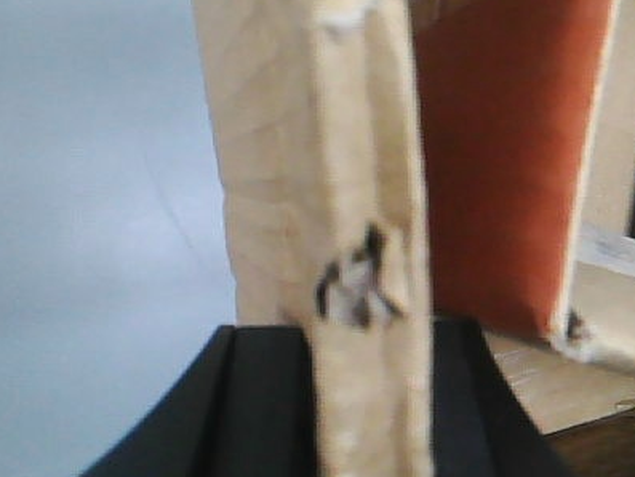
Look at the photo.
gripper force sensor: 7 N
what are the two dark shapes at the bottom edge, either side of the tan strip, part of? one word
Gripper
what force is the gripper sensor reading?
The gripper force sensor reads 7 N.
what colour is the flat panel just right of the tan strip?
The panel is red-orange.
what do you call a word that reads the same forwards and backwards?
A palindrome
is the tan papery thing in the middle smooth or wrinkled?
It's wrinkled, with visible creases.
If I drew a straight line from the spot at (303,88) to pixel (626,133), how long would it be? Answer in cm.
distance from the spot at (303,88) to pixel (626,133) is roughly 26.4 cm
